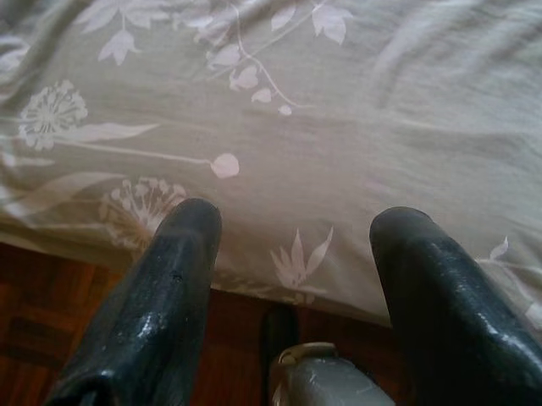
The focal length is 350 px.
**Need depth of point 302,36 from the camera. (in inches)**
roughly 11.4 in

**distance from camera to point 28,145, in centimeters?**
roughly 28.4 cm

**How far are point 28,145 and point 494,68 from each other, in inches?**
roughly 15.6 in

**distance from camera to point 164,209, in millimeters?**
roughly 279 mm

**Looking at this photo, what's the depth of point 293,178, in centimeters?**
roughly 27.2 cm

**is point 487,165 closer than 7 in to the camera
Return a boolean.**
false

